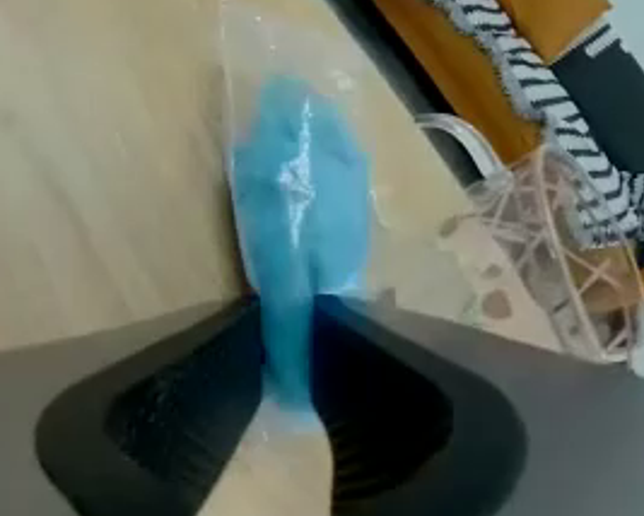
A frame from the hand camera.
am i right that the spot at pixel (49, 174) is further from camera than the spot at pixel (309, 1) nope
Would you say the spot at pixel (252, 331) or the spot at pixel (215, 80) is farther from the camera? spot at pixel (215, 80)
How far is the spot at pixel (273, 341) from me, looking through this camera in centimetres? 11.5
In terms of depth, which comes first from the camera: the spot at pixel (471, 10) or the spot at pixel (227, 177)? spot at pixel (227, 177)
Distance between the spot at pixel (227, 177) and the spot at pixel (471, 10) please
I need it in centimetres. 99.6
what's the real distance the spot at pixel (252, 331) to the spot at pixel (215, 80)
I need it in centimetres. 10.5
